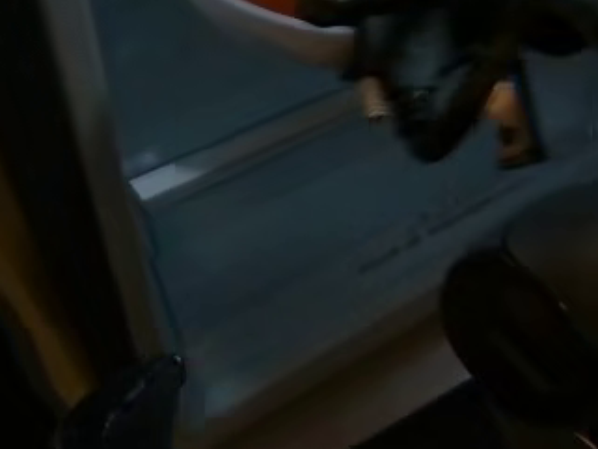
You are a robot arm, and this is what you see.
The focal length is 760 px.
Of point (28, 28) and point (105, 254), which one is farther from the camera?
point (105, 254)
Depth to point (420, 392), please. A rough figure will do.
67 cm
point (4, 95) vs point (73, 244), which is further away
point (73, 244)
how far away is point (235, 12) from the camera in this shot
A rough figure will do.
24 cm
Find the depth of point (233, 133). A rough figure will do.
41 cm
Between point (73, 244) and point (235, 12), how far is it? A rough figure will do.
12 cm
